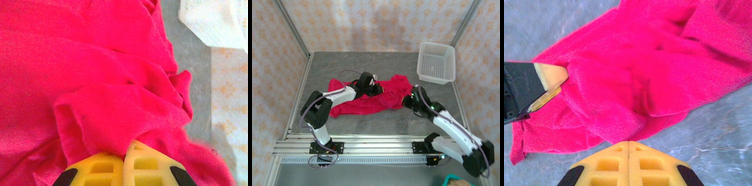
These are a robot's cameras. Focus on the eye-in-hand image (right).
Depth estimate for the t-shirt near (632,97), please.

19.3 cm or so.

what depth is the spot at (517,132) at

Depth: 41.6 cm.

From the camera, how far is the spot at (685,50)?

Maybe 17.4 cm.

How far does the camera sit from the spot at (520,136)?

It's roughly 40.9 cm from the lens.

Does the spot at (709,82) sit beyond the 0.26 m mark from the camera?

no

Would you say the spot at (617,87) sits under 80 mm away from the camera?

no

